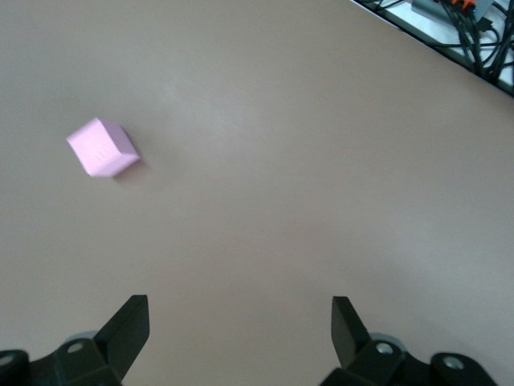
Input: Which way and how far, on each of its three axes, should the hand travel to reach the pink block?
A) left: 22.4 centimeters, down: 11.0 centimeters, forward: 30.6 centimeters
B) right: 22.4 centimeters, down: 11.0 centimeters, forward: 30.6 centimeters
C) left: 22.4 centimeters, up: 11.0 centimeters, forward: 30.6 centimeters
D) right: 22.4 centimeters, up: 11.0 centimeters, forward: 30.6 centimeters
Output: C)
